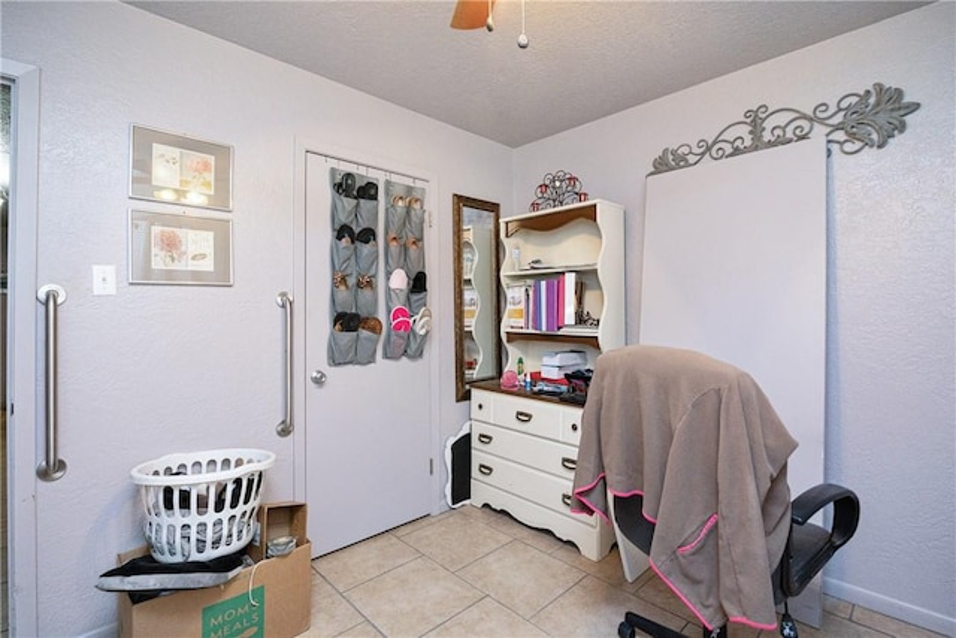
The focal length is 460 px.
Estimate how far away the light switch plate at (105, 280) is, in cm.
168.3
